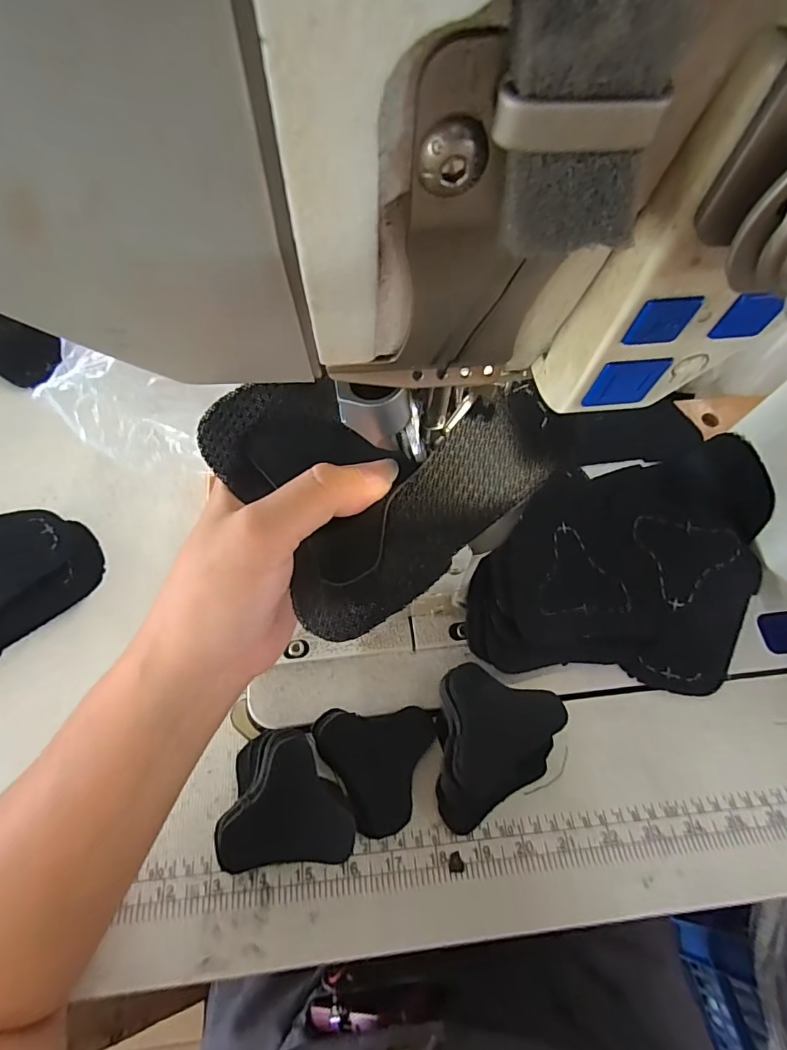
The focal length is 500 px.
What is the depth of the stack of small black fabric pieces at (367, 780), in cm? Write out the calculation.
Opposite edges: (373, 716), (373, 839)
True span ≈ 7.5 cm
Span in pixels = 839 - 716 = 123 px
Depth = focal length · true span / span in pixels = 500 · 7.5 / 123 = 30.5 cm
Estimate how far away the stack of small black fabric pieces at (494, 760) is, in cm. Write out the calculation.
Opposite edges: (465, 663), (465, 836)
True span ≈ 10.4 cm
Span in pixels = 836 - 663 = 173 px
Depth = focal length · true span / span in pixels = 500 · 10.4 / 173 = 30.1 cm
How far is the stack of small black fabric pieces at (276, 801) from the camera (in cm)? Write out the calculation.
Opposite edges: (284, 729), (284, 864)
True span ≈ 7.9 cm
Span in pixels = 864 - 729 = 135 px
Depth = focal length · true span / span in pixels = 500 · 7.9 / 135 = 29.3 cm
